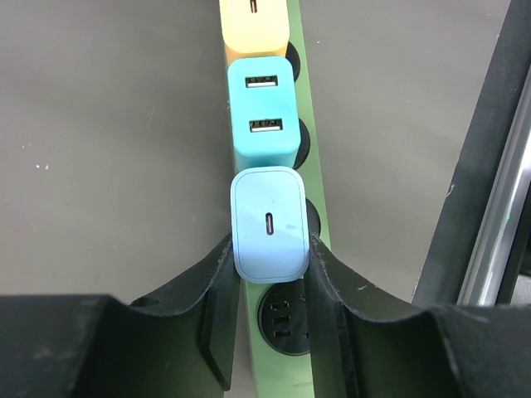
Can you tell me whether the teal USB plug at (264,115) or the green power strip at (283,376) is closer to the camera?
a: the green power strip
b: the teal USB plug
b

Let me know the length of the light blue plug at (268,196).
a: 4cm
b: 7cm
a

How far into the scene is the socket at (283,319), counting from the camera?
a: 35cm
b: 16cm
b

Next, the distance between the light blue plug at (268,196) and the teal USB plug at (264,115).
a: 1cm
b: 3cm
c: 2cm
d: 5cm
b

Edge to edge, how wide is the light blue plug at (268,196)?
a: 3cm
b: 1cm
a

